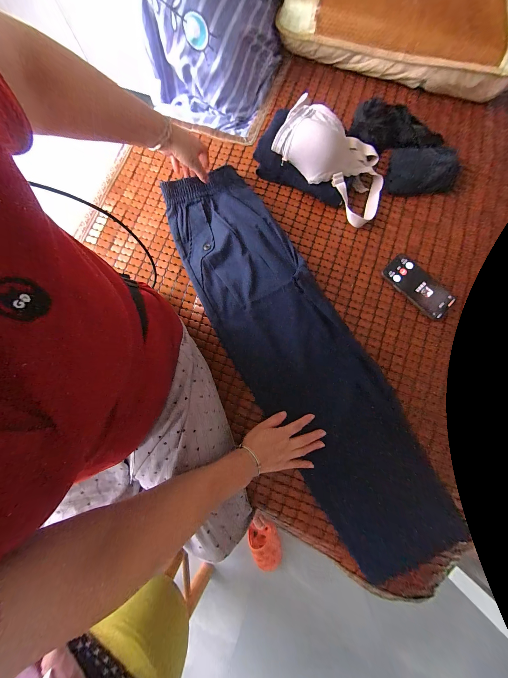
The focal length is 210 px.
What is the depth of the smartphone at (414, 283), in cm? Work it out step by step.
Edge pixels: (390, 261), (447, 312)
True size parallel to the image plane ≈ 17.4 cm
Apparent size = √((447 - 390)² + (312 - 261)²) = 76 px
Distance = focal length · true size / apparent size = 210 · 17.4 / 76 = 48.1 cm
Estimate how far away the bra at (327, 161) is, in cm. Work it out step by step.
Edge pixels: (286, 117), (378, 204)
True size parallel to the image plane ≈ 29.0 cm
Apparent size = √((378 - 286)² + (204 - 117)²) = 127 px
Distance = focal length · true size / apparent size = 210 · 29.0 / 127 = 48.0 cm
